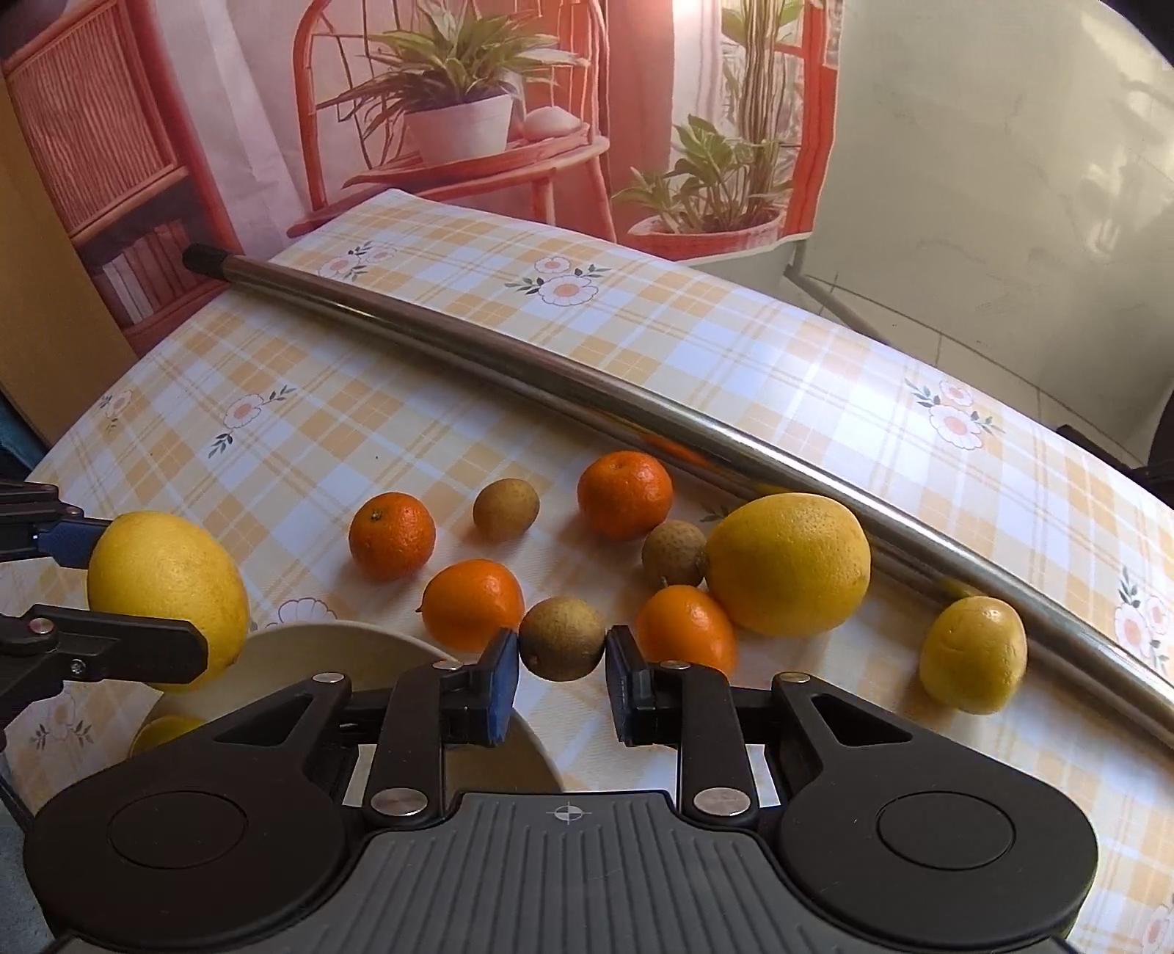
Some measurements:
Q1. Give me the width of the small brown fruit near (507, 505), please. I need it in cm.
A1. About 3.0 cm

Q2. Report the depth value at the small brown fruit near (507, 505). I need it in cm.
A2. About 23.1 cm

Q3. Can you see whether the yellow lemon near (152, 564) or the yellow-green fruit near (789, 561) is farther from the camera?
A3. The yellow-green fruit

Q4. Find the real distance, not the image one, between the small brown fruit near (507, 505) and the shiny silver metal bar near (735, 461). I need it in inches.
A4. About 3.9 in

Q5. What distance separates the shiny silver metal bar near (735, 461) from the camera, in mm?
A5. About 228 mm

